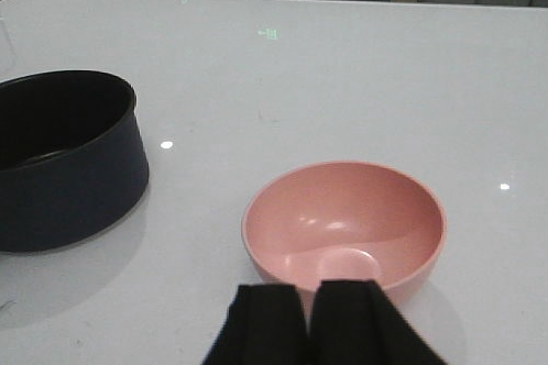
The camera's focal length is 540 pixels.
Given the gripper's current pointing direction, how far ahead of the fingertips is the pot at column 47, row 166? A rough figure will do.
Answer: The pot is 26 centimeters ahead.
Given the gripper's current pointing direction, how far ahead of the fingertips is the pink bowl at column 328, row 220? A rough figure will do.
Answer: The pink bowl is 28 centimeters ahead.
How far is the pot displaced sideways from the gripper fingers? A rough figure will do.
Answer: About 18 centimeters to the left, I think.
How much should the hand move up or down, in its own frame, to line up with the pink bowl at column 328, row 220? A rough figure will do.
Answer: The gripper should go 11 centimeters down.
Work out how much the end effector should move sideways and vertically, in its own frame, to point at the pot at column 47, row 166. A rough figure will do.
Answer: It's 18 centimeters to the left and 6 centimeters down in the gripper's frame.
